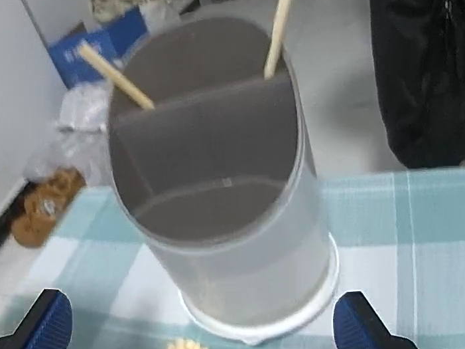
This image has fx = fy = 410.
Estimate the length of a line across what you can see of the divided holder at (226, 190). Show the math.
Real span ≈ 20.1 cm
Edges: (179, 22), (255, 343)
Apparent span = √((255 - 179)² + (343 - 22)²) = 330 px
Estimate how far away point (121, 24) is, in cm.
129.3
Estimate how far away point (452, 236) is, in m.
0.256
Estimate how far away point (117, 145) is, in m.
0.233
